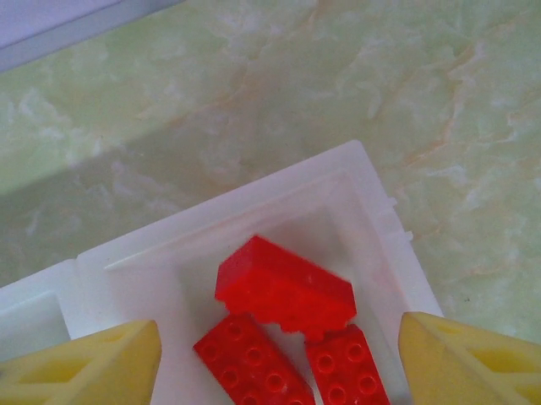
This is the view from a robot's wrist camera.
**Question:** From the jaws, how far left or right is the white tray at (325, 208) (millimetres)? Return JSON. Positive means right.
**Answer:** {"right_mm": 29}

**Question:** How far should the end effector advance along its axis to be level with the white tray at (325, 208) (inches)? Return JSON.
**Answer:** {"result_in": 4.2}

